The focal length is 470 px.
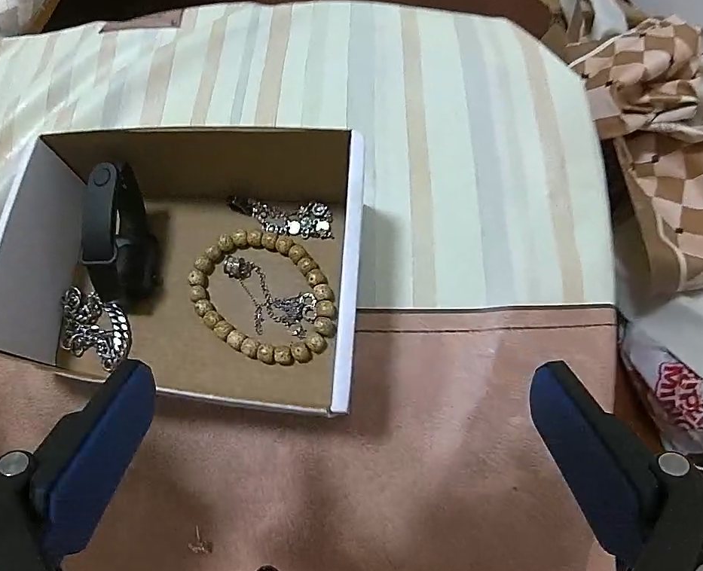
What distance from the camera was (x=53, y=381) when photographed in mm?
232

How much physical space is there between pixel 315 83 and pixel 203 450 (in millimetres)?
235

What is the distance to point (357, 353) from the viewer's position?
0.237 m

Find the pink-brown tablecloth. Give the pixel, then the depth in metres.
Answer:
[383,475], 0.218 metres

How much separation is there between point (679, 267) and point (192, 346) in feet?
1.757

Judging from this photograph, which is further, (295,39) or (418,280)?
(295,39)

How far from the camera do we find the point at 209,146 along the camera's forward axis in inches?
8.27

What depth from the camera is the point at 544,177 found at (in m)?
0.259

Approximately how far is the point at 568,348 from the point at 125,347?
24.3 cm

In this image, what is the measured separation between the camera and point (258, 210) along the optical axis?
0.844 ft

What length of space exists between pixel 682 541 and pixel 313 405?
0.632 ft

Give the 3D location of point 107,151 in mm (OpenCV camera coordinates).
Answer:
(-130, -69, 215)

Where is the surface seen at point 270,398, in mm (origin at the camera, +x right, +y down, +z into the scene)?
(-40, 58, 229)

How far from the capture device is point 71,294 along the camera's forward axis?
242 mm

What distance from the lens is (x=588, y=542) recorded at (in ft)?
0.665

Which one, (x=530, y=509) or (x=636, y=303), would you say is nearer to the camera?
(x=530, y=509)

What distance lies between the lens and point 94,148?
214 mm

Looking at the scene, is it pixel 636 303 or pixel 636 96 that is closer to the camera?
pixel 636 96
